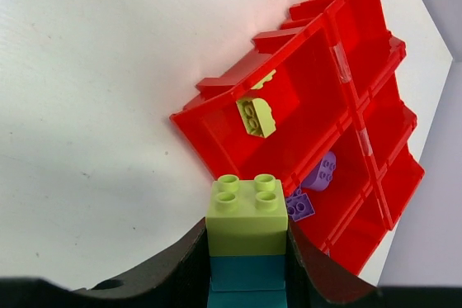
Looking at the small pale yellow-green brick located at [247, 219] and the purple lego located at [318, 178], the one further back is the purple lego.
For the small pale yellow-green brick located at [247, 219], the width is 3 centimetres.
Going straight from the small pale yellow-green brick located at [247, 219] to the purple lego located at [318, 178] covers 32 centimetres.
